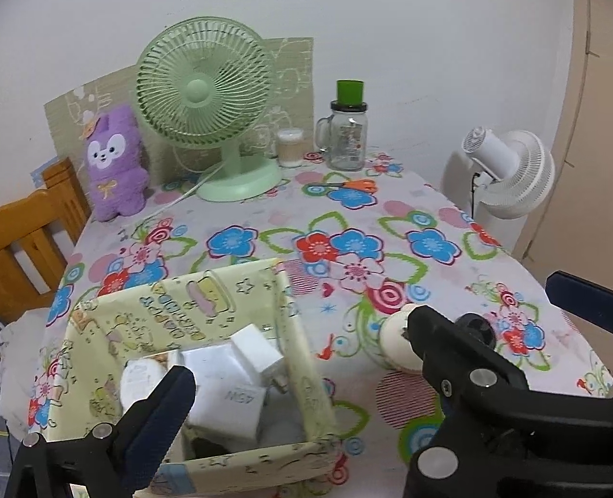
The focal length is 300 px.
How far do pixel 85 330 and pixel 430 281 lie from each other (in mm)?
378

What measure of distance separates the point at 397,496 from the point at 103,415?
25.1 cm

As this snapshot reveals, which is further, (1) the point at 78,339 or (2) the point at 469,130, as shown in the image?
(2) the point at 469,130

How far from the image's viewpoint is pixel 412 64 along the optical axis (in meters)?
0.610

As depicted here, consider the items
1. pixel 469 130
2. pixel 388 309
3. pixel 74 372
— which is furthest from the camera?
pixel 469 130

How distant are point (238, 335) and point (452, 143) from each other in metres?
0.857

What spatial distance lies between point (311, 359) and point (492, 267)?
0.327m

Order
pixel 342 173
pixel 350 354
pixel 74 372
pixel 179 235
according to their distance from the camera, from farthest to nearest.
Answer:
pixel 342 173
pixel 179 235
pixel 350 354
pixel 74 372

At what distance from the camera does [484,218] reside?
1.070 metres

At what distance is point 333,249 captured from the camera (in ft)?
1.294

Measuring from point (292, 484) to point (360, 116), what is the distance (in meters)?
0.576

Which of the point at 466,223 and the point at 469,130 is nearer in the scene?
the point at 466,223

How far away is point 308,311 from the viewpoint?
314mm

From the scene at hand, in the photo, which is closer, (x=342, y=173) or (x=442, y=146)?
(x=342, y=173)

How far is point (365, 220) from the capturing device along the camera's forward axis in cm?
44.8

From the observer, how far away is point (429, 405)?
22.2 centimetres

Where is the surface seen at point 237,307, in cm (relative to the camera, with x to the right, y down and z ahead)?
(-6.0, 4.9, 24.5)

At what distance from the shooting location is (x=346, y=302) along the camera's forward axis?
321 millimetres

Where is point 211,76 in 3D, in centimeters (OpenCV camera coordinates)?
(-12.8, -23.8, 33.9)

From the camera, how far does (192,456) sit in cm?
17.4

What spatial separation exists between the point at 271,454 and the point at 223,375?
142 millimetres

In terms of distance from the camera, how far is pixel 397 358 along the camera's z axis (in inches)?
10.03

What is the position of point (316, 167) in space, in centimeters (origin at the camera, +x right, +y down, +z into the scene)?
(2.1, -17.2, 60.9)
